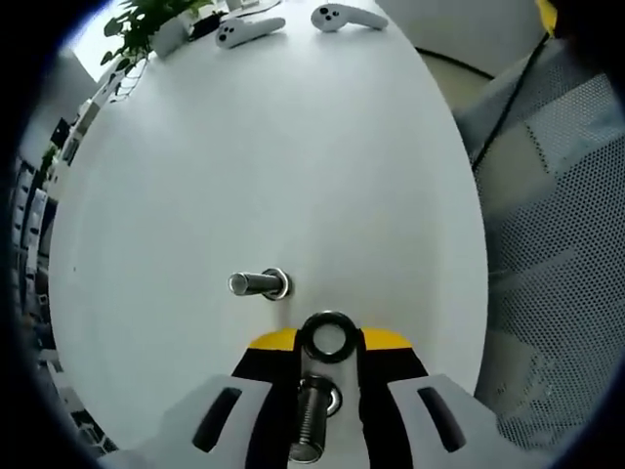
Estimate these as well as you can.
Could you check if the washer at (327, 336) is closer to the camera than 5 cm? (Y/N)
N

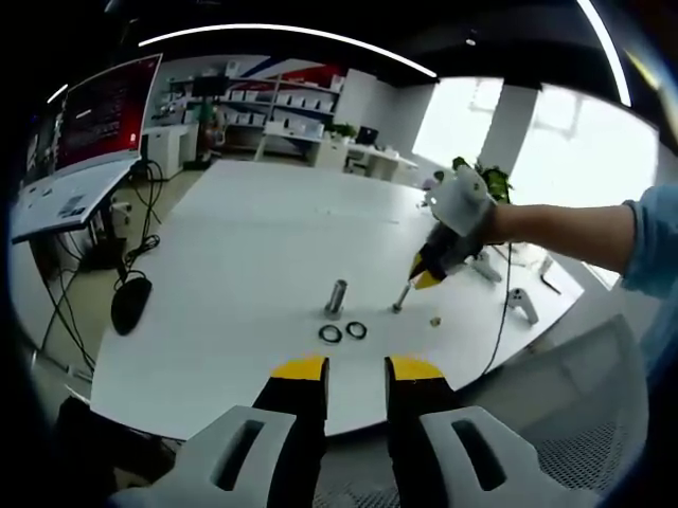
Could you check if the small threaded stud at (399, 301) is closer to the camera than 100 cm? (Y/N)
Y

